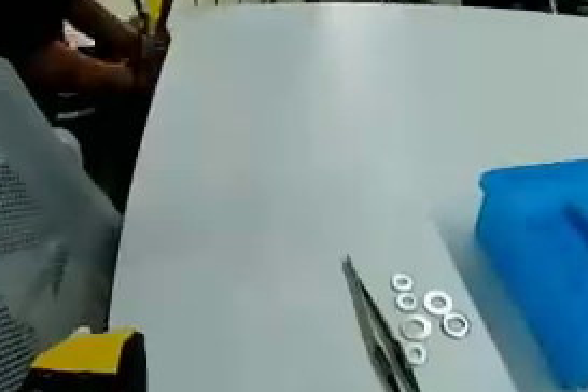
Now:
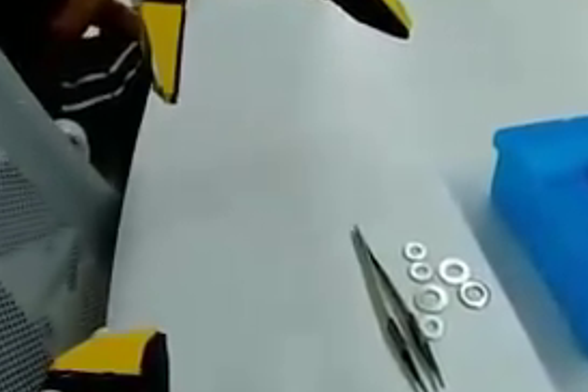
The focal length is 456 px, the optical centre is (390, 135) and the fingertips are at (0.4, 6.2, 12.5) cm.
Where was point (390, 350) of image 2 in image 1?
[376, 374]
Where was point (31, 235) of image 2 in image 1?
[20, 238]
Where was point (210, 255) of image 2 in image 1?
[205, 276]
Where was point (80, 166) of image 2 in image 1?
[76, 175]
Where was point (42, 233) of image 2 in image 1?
[31, 237]
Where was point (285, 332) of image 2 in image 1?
[277, 354]
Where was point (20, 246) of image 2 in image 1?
[11, 249]
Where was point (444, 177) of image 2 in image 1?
[431, 213]
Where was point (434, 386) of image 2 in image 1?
out of view
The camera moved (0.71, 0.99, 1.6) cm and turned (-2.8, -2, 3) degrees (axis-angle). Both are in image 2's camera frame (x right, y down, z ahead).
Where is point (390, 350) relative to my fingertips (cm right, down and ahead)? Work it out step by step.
In image 1: (376, 374)
Lens distortion: large, but it mostly cancels out here
Corrected for the turn = (376, 374) rotated by (2.8, 2, -3) degrees = (404, 346)
Disparity in x = 404 - 390 = 14 px
Pixels from centre = 404 - 390 = 14 px
Depth = (focal length * move right - pixels from centre * move ahead) / disparity = (456 * 0.71 - 14 * 1.6) / 14 = (323.76 - 22.4) / 14 = 301.36 / 14 = 21.5 cm
Right of the camera ~ 0.0 cm
Down from the camera ~ 11.0 cm
From the fingertips = (right, down, depth) - fingertips = (0.0, 11.0, 21.5) - (0.4, 6.2, 12.5) = (-0.4, 4.8, 9.0) cm
Is that point where the fingertips would close? no
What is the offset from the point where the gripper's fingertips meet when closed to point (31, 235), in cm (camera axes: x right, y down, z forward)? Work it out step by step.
In image 1: (20, 238)
Lens distortion: too large to triangulate
Depth by eye ~ 21.9 cm
Right of the camera ~ -23.0 cm
Down from the camera ~ 6.4 cm
From the fingertips = (right, down, depth) - fingertips = (-23.0, 6.4, 21.9) - (0.4, 6.2, 12.5) = (-23.4, 0.2, 9.4) cm
Is that point where the fingertips would close? no
